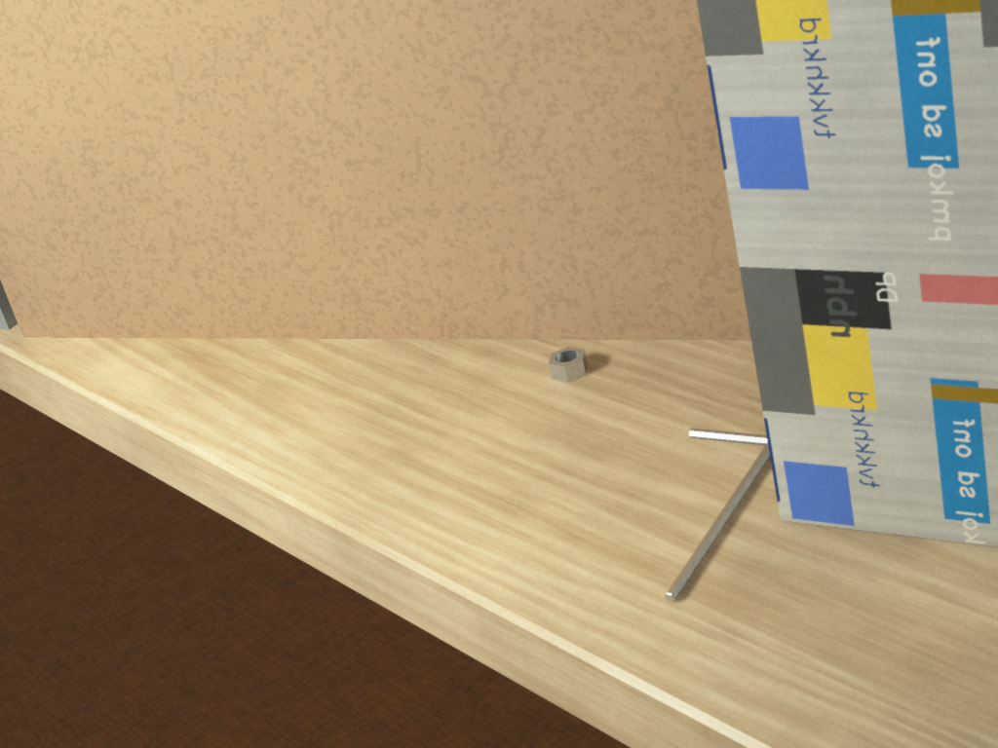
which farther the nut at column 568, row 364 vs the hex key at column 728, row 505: the nut
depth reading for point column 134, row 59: 0.64 metres
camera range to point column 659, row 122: 0.57 metres
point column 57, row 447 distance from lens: 2.61 metres
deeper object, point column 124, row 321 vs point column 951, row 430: point column 124, row 321
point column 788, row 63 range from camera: 0.42 metres
